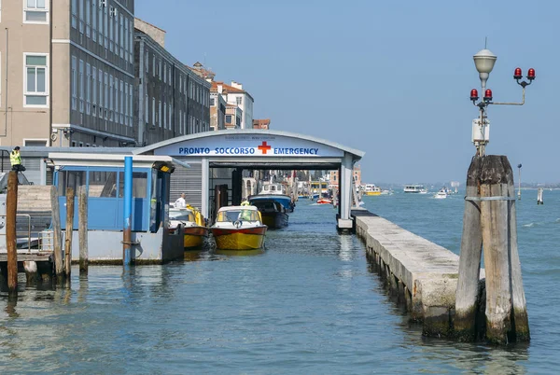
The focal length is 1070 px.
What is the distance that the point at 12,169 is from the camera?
115 ft

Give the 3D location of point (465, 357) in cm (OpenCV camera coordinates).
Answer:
(275, 253, 1591)

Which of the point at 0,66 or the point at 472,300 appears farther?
the point at 0,66

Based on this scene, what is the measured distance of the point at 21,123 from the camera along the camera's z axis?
1750 inches

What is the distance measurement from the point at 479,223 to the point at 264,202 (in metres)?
44.1

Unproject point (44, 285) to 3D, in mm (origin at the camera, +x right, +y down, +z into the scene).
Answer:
(-5347, 2234, 24297)

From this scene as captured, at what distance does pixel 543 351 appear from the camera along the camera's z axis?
55.7 feet

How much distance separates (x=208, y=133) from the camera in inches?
1714

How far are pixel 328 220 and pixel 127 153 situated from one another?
37460 mm

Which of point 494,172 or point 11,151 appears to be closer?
point 494,172

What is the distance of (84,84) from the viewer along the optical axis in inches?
1886

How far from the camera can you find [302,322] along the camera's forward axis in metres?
20.0

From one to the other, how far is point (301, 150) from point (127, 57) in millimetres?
17398

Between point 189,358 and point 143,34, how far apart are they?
4669 centimetres

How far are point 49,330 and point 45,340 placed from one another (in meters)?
0.93

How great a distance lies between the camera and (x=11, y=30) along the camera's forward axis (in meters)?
44.0

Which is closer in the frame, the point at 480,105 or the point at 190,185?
the point at 480,105

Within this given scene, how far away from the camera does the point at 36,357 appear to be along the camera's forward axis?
16.2 meters

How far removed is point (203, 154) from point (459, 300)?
28.6 metres

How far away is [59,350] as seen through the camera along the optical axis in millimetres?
16844

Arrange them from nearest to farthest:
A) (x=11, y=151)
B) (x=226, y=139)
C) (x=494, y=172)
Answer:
(x=494, y=172) → (x=11, y=151) → (x=226, y=139)

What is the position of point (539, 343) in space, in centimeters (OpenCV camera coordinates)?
(427, 258, 1766)

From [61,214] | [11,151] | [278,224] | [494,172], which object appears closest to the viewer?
[494,172]
